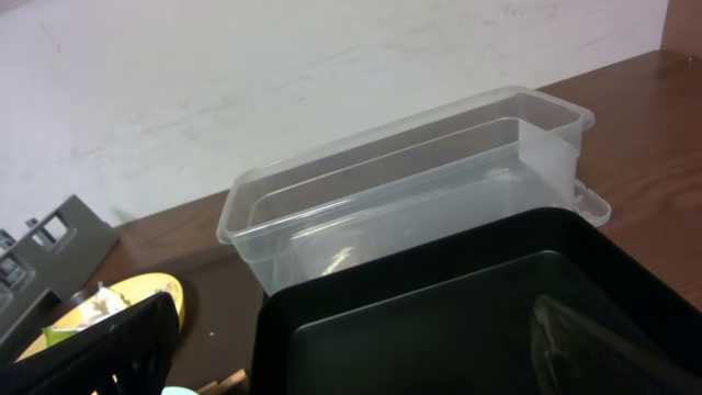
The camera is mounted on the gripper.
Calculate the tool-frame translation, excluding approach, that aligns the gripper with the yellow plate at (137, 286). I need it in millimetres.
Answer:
You'd move 254 mm left and 204 mm down.
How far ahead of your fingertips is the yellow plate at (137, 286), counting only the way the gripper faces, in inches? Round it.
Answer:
11 in.
